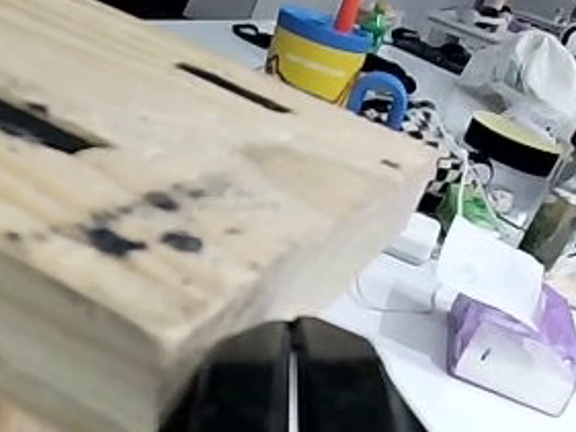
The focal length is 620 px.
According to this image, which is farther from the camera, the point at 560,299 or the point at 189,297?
the point at 560,299

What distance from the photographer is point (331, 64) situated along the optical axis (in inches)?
21.30

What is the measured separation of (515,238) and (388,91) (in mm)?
272

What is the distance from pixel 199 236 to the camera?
0.328 ft

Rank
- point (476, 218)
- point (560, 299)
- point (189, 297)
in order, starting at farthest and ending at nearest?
1. point (476, 218)
2. point (560, 299)
3. point (189, 297)

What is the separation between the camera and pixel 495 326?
48.6cm

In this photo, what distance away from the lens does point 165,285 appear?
84 mm

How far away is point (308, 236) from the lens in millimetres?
113

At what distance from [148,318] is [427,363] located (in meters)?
0.468

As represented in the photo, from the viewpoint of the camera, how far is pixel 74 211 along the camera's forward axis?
0.312 ft

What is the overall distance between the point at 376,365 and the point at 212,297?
2.4cm

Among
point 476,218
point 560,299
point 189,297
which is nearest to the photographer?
point 189,297

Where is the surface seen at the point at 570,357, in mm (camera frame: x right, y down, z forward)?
(224, 112, 488)

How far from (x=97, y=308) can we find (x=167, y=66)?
4.97 inches

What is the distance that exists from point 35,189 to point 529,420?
0.475 metres

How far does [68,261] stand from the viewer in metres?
0.083

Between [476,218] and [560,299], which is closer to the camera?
[560,299]

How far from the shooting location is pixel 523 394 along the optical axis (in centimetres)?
49.3

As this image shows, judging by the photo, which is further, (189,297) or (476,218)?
(476,218)

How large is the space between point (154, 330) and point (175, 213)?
3.2 cm

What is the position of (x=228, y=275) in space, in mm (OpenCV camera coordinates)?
(-9, 9, 91)

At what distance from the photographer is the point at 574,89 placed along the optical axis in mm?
1510

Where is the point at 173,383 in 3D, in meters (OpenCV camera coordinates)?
(-0.015, 0.022, 0.078)
